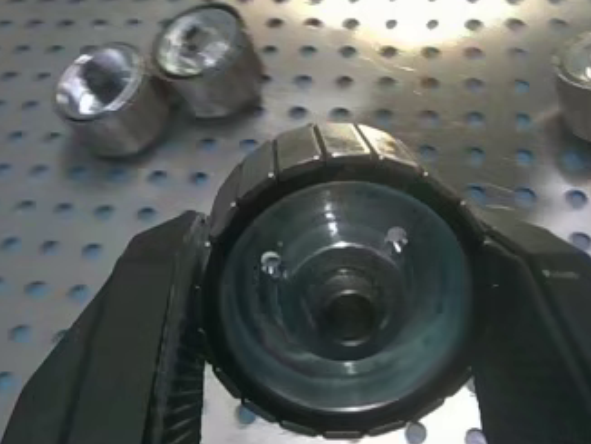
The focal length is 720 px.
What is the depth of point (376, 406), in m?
0.089
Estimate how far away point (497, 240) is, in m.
0.085
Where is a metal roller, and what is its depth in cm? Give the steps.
Position in the image: (111, 96)
Opposite edges: (81, 55), (144, 149)
Apparent size = √((144 − 81)² + (149 − 55)²) = 113 px
Physical size ≈ 3.9 cm
Distance = focal length × physical size ÷ apparent size = 720 × 3.9 ÷ 113 = 24.8 cm
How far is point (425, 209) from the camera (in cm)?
8.9
